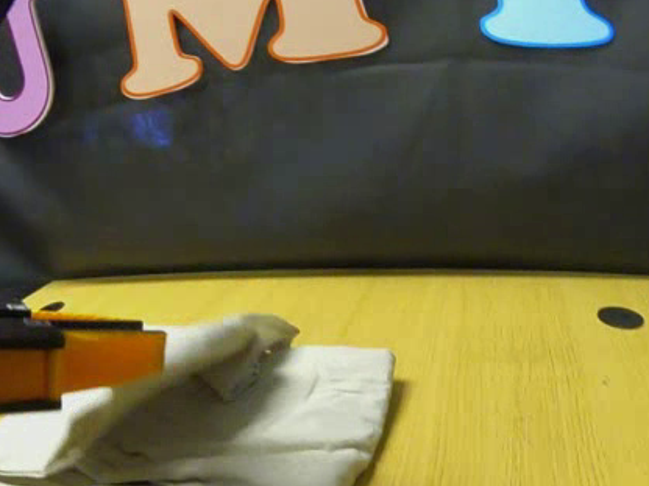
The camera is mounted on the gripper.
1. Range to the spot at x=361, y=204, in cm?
That's 69.4 cm.
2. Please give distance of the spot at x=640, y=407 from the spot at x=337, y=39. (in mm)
Approximately 585 mm.
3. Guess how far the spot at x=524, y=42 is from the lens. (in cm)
Depth: 55.1 cm.
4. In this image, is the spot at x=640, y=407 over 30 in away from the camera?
No
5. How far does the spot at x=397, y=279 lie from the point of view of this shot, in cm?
I'd estimate 70.0 cm.
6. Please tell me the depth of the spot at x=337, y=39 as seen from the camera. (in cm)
It's about 61.1 cm away.
